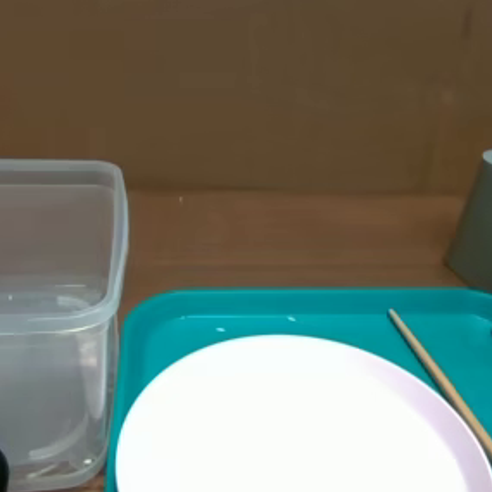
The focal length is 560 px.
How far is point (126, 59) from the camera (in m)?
0.54
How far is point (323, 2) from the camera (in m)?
0.53
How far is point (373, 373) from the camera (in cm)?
34.2
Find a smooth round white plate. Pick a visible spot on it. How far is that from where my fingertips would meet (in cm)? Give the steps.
Where the fingertips would meet: at (231, 473), depth: about 9.5 cm
Smooth round white plate: at (306, 472), depth: about 29.2 cm
Ahead = object depth - fingertip depth = 29.2 - 9.5 = 19.7 cm
Right of the fingertips: about 3.7 cm
Down from the fingertips: about 6.9 cm
Total distance = sqrt(ahead^2 + right^2 + down^2) = sqrt(19.7^2 + 3.7^2 + 6.9^2) = 21.2 cm
